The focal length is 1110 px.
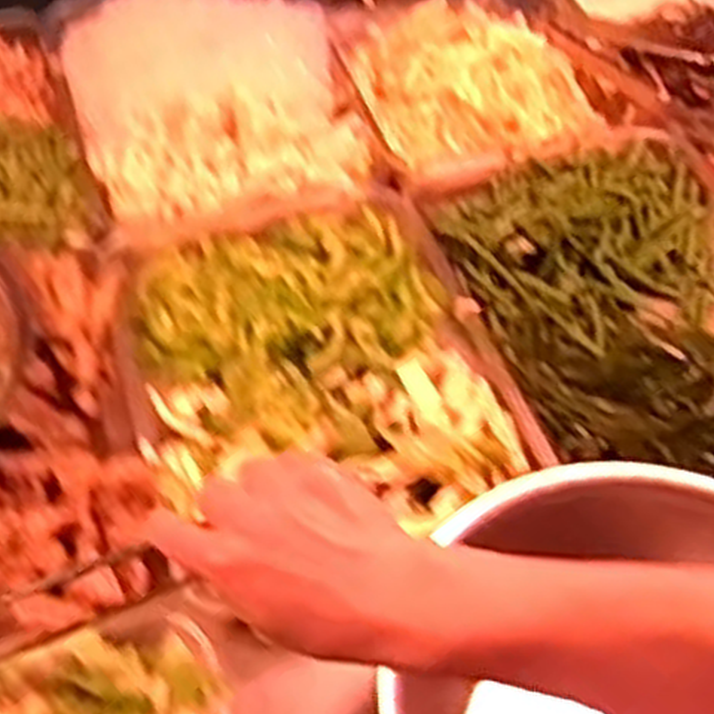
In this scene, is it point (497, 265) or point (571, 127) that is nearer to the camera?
point (497, 265)

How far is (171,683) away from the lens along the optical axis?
653 millimetres

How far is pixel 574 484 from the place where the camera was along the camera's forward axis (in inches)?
27.01

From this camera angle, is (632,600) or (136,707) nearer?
(632,600)

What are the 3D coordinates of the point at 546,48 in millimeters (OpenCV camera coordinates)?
(176, -287, 1046)

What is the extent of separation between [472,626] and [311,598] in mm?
69

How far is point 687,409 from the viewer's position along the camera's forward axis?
0.761 meters

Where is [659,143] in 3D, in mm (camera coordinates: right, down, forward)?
(262, -185, 977)

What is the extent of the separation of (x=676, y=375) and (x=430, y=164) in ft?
0.987

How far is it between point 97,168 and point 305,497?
542 mm

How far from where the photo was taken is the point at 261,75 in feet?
3.258

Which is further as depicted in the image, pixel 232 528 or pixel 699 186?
pixel 699 186

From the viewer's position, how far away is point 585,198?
3.018 feet

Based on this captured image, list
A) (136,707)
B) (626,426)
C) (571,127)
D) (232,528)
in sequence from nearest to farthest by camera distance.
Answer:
(232,528) → (136,707) → (626,426) → (571,127)

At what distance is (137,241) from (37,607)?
1.092 ft

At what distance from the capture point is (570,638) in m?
0.446

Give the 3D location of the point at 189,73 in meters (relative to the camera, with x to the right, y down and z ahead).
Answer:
(-0.149, -0.252, 0.989)

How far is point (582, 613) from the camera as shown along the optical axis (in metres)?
0.448

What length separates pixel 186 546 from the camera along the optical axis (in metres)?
0.511

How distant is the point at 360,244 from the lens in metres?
0.918

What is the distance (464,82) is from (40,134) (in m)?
0.377

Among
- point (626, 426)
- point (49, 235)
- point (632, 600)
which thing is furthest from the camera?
point (49, 235)

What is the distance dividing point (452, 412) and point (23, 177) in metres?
0.427
